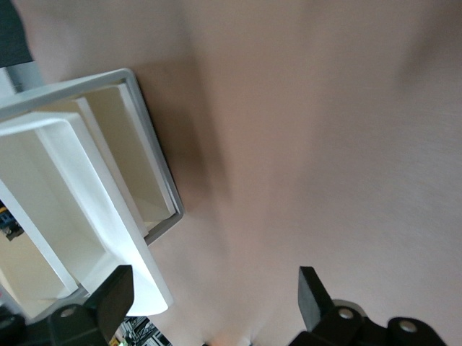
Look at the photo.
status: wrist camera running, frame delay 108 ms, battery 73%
(1) Left of the end effector or right of it, where's the spot near [109, 216]?
Solution: Left
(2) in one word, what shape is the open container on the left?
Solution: rectangular
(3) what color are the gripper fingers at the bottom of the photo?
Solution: the gripper fingers are black.
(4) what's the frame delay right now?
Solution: the frame delay is 108 ms.
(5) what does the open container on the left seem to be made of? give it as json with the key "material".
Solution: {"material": "plastic"}
